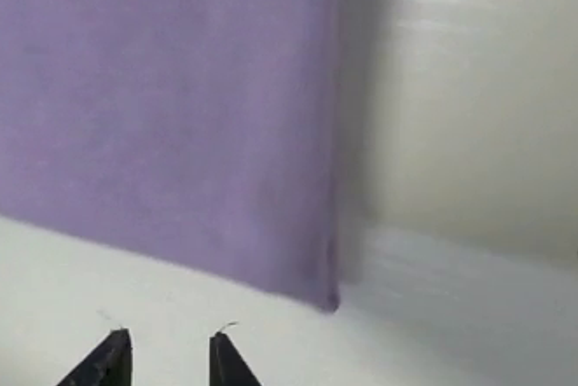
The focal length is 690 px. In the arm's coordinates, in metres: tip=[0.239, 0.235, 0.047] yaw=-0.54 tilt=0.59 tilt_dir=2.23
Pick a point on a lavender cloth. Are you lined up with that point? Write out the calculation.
Lavender cloth: pixel (68, 37)
Going straight down, the gripper lands at: (260, 248)
Gap right in the image ≈ -0.057 m
Gap up in the image ≈ 0.045 m
Image right, in the arm's axes = (cos(yaw), sin(yaw)) = (cos(-0.54), sin(-0.54)) = (0.858, -0.514)
Image up, in the arm's axes = (-sin(yaw), cos(yaw)) = (0.514, 0.858)
Move = gap right * image right + gap up * image up = -0.057 * (0.858, -0.514) + 0.045 * (0.514, 0.858) = (-0.026, 0.068) m
New position = tip + move = (0.239, 0.235) + (-0.026, 0.068) = (0.213, 0.303) m
Length of the move = sqrt((-0.026)^2 + 0.068^2) = 0.073 m
Lined up (within 0.02 m)? 0.073 >= 0.02, so no
